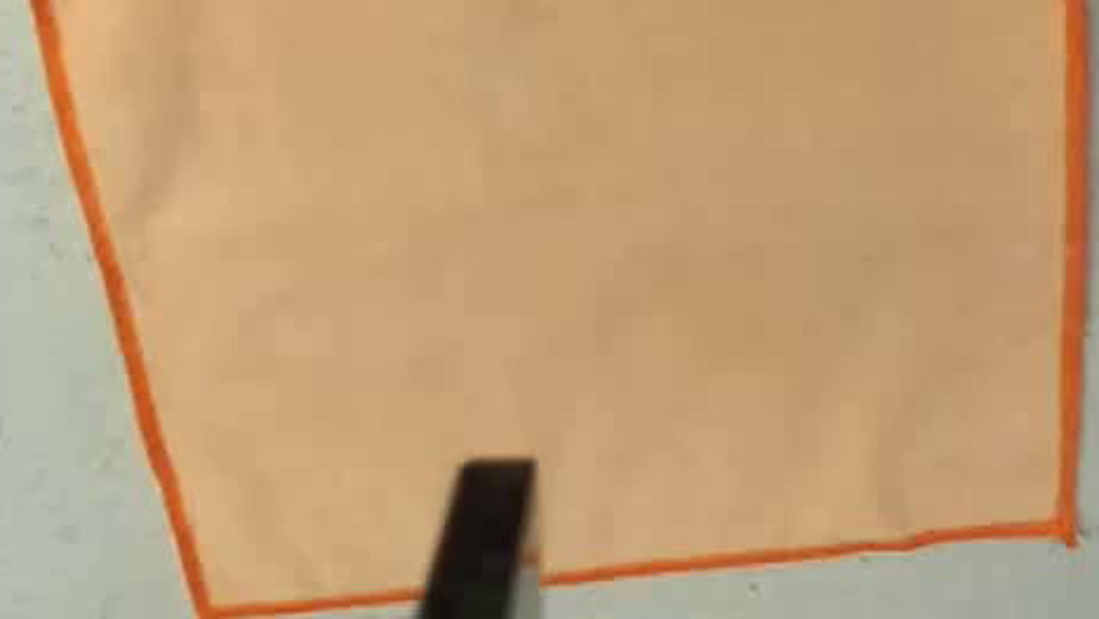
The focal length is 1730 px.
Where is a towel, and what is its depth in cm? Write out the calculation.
Pixel: (589, 121)
Endpoints: (64, 156), (1090, 56)
Size in pixels = √((1090 - 64)² + (156 - 56)²) = 1031 px
True size ≈ 28.3 cm
Depth = focal length · true size / size in pixels = 1730 · 28.3 / 1031 = 47.5 cm
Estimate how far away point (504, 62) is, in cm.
47.0
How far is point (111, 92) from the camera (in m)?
0.470
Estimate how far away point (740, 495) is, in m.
0.534
